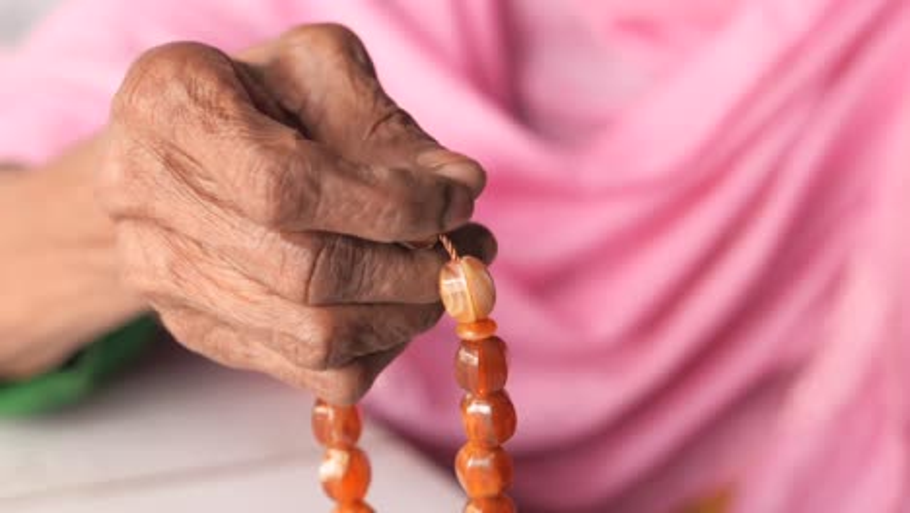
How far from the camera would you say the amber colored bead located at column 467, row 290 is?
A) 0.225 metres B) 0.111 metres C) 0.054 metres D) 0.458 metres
D)

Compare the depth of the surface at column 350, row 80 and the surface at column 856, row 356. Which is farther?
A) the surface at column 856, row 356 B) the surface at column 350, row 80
A)

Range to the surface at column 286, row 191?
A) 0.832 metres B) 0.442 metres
B)

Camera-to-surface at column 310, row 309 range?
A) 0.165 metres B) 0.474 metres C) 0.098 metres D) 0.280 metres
B)

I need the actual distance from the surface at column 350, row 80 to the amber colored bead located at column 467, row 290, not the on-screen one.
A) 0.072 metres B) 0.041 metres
A)

